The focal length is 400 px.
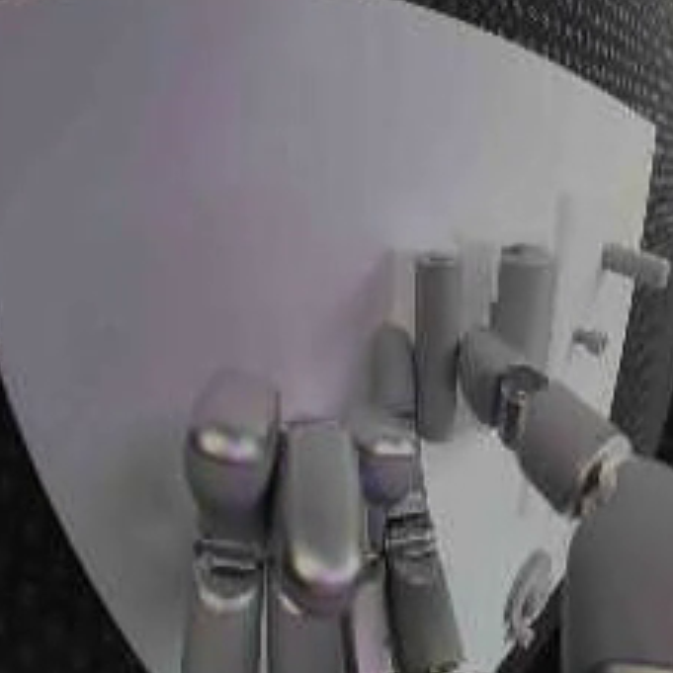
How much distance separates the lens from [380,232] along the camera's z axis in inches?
5.05

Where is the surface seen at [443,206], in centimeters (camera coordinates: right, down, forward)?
(3.6, -3.8, 13.9)

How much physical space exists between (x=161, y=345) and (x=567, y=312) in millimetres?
204

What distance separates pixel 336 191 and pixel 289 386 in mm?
47

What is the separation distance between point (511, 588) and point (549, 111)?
26.5 centimetres

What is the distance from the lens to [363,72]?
113 millimetres

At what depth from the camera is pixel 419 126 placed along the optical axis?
127 mm

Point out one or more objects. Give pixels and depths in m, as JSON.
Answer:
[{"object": "long grey block", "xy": [392, 369], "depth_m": 0.131}]

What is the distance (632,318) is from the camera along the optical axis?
0.298m

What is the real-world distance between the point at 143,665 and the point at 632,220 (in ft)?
1.149

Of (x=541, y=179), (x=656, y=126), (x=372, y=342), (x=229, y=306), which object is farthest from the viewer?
(x=656, y=126)

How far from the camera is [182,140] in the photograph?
0.093 m

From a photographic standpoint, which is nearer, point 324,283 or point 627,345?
point 324,283

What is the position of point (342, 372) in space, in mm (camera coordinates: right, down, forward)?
(2, 9, 131)

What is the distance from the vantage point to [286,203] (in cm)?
11.0

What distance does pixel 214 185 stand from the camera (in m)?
0.099

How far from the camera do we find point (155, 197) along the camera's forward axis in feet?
0.302
